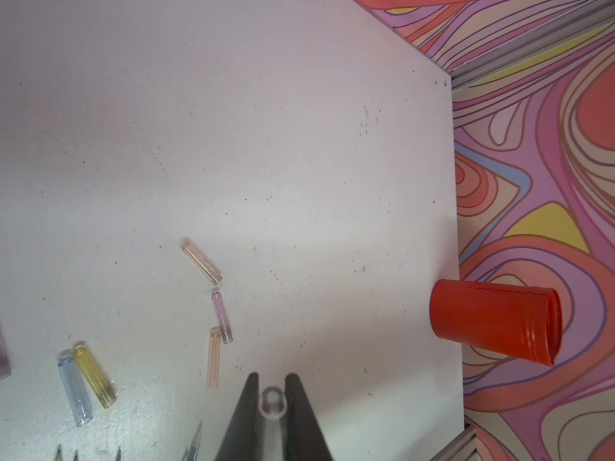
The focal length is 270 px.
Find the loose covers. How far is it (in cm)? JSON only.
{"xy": [95, 377], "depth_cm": 20.6}
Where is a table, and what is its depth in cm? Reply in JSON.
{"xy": [176, 125], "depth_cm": 25.3}
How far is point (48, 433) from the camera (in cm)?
19.1
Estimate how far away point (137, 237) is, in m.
0.229
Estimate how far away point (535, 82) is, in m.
0.522
